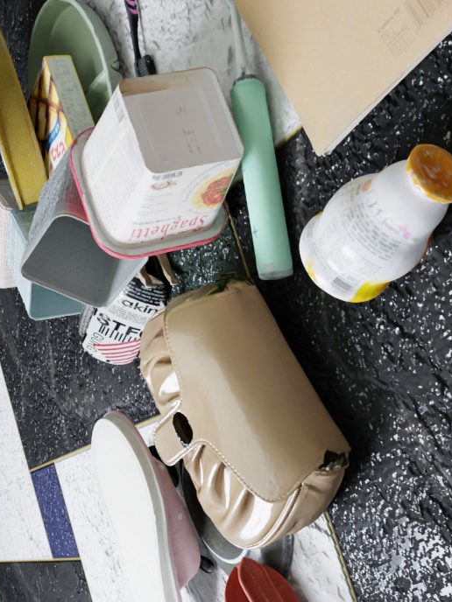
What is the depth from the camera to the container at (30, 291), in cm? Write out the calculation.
Opposite edges: (11, 211), (65, 317)
Actual span across the view ≈ 13.6 cm
Span in the image = √((65 − 11)² + (317 − 211)²) = 119 px
Focal length ≈ 800 px
Distance from the camera = focal length × actual span / span in the image = 800 × 13.6 / 119 = 91.4 cm
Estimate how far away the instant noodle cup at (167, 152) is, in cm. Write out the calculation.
Opposite edges: (156, 74), (156, 255)
Actual span across the view ≈ 13.7 cm
Span in the image = 255 − 74 = 181 px
Distance from the camera = focal length × actual span / span in the image = 800 × 13.7 / 181 = 60.6 cm
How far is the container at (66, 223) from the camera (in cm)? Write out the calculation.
Opposite edges: (80, 147), (26, 279)
Actual span across the view ≈ 12.8 cm
Span in the image = √((80 − 26)² + (279 − 147)²) = 143 px
Distance from the camera = focal length × actual span / span in the image = 800 × 12.8 / 143 = 71.6 cm
